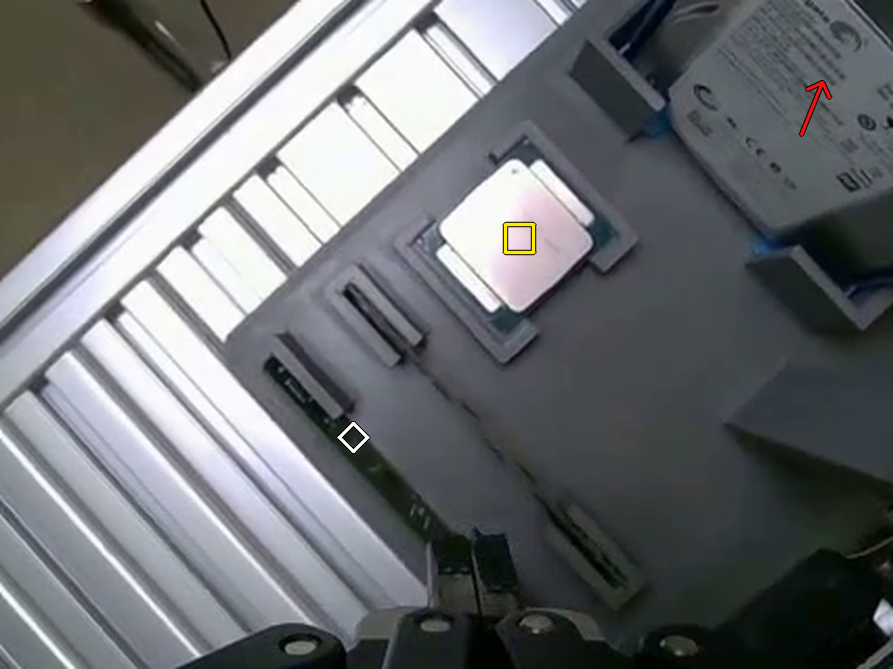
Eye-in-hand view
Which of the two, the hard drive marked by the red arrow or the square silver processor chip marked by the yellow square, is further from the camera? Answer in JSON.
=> {"estimate": "square silver processor chip"}
